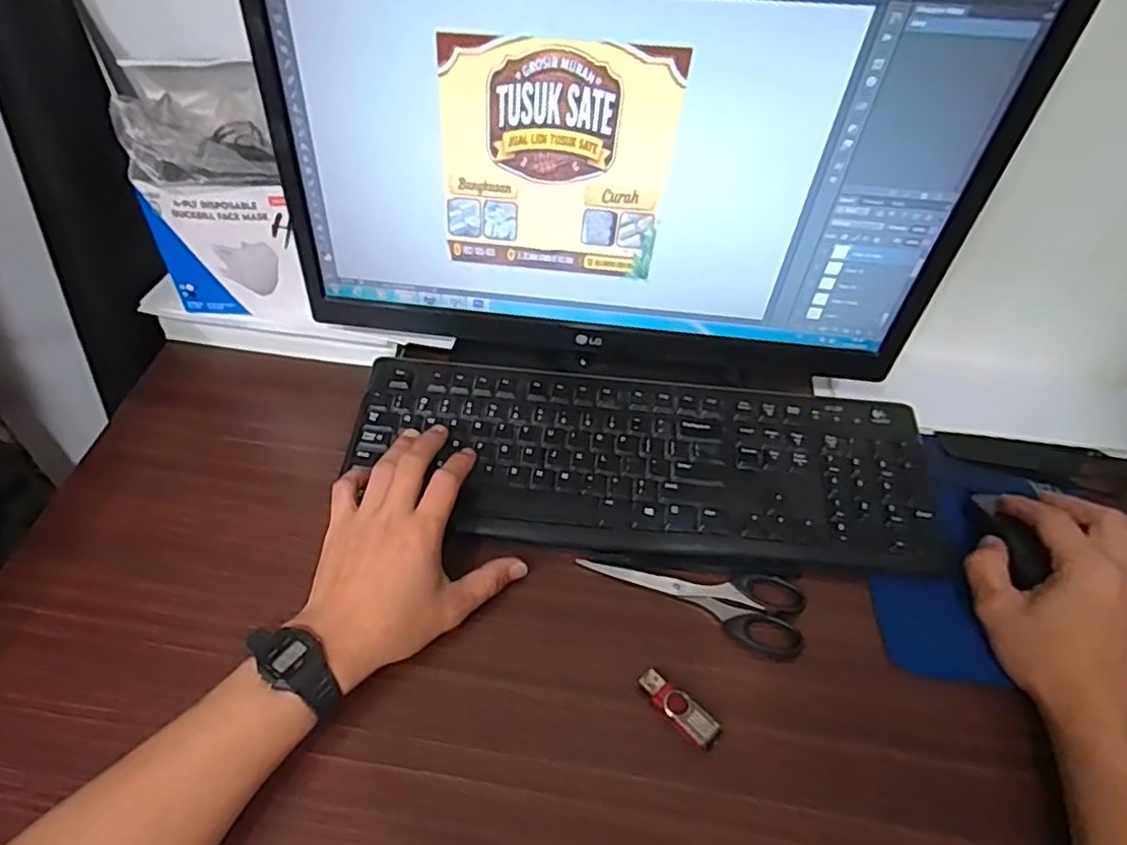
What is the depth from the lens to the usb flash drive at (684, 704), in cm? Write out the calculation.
Opposite edges: (642, 673), (715, 742)
Real span across the view ~ 6.1 cm
Span in the image = sqrt((715 - 642)**2 + (742 - 673)**2) = 100 px
Focal length ~ 660 px
Distance = focal length * real span / span in the image = 660 * 6.1 / 100 = 40.3 cm
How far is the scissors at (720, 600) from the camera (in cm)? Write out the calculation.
Opposite edges: (581, 560), (787, 661)
Real span across the view ~ 15.9 cm
Span in the image = sqrt((787 - 581)**2 + (661 - 560)**2) = 229 px
Distance = focal length * real span / span in the image = 660 * 15.9 / 229 = 45.8 cm
